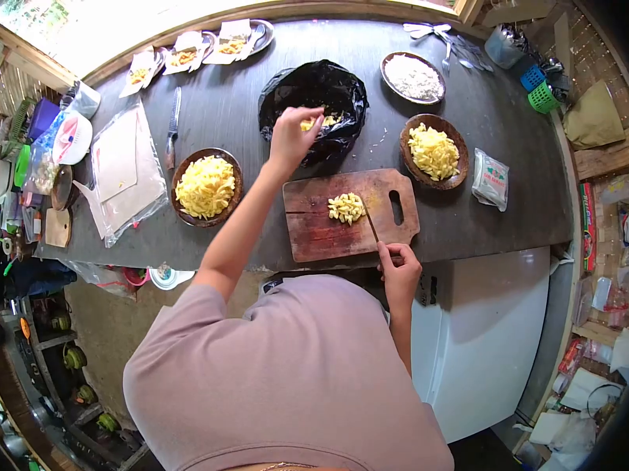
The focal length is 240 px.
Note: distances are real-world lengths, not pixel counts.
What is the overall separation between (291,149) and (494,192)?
521mm

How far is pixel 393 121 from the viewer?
21.42 inches

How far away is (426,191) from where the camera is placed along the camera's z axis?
53.5 cm

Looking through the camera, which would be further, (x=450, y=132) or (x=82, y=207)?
(x=82, y=207)

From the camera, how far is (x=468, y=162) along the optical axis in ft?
1.687

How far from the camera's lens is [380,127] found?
1.768 feet

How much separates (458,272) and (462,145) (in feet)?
1.162

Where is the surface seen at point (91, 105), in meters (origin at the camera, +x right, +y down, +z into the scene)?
(-0.904, -0.532, 0.547)

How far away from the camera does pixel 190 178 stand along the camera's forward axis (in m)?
0.497

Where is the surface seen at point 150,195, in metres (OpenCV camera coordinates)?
(-0.450, -0.108, 0.548)

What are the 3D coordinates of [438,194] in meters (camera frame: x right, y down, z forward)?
(0.309, -0.097, 0.535)

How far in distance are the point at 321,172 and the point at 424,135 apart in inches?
10.86

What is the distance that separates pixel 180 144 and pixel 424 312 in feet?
3.148

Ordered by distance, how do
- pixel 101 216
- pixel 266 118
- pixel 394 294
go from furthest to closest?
1. pixel 101 216
2. pixel 266 118
3. pixel 394 294

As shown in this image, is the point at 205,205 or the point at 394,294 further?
the point at 205,205

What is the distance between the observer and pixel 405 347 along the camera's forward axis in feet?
1.326

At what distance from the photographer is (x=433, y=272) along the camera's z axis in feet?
2.468

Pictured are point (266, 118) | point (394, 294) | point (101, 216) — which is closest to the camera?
point (394, 294)

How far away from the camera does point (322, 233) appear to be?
1.724ft

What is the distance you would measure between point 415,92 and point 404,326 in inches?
21.81

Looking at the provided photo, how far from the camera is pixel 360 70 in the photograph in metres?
0.542

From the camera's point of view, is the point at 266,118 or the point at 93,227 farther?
the point at 93,227

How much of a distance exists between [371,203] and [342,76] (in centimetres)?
31.4
